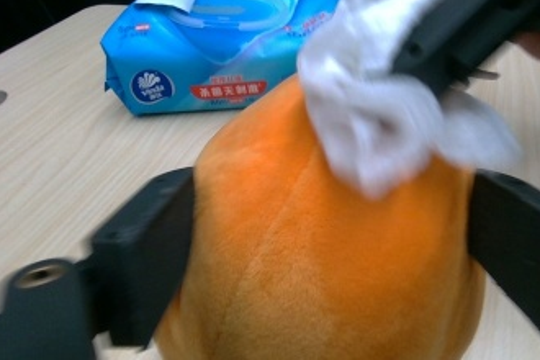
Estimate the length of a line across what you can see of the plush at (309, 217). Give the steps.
Real size: about 6.7 cm
Endpoints: (195, 217), (467, 217)
Apparent size = 467 - 195 = 272 px
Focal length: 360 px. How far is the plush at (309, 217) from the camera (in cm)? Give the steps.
Depth = focal length * real size / apparent size = 360 * 6.7 / 272 = 8.9 cm
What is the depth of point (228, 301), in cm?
7.6
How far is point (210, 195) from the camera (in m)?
0.085
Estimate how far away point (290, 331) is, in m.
0.074
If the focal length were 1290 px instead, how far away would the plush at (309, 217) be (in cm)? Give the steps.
Depth = focal length * real size / apparent size = 1290 * 6.7 / 272 = 31.8 cm
